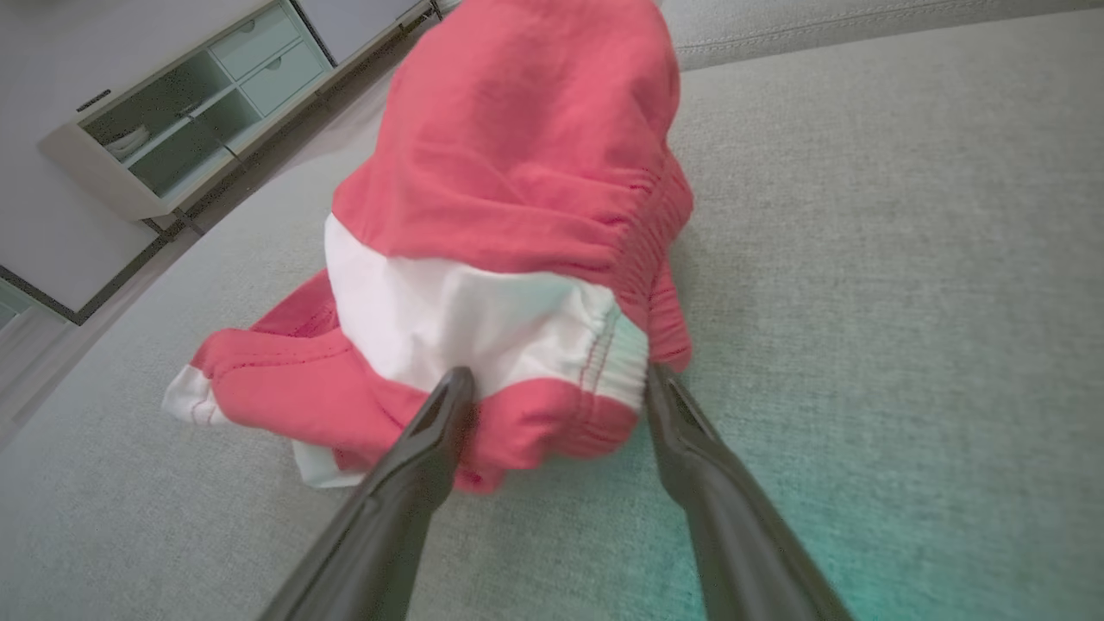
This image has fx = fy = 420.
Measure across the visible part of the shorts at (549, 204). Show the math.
Physical size ≈ 15.9 cm
Endpoints: (349, 484), (669, 37)
Apparent size = sqrt((669 - 349)^2 + (484 - 37)^2) = 550 px
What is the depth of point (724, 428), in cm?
11.2
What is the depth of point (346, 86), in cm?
236.1
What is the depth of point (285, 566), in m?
0.142
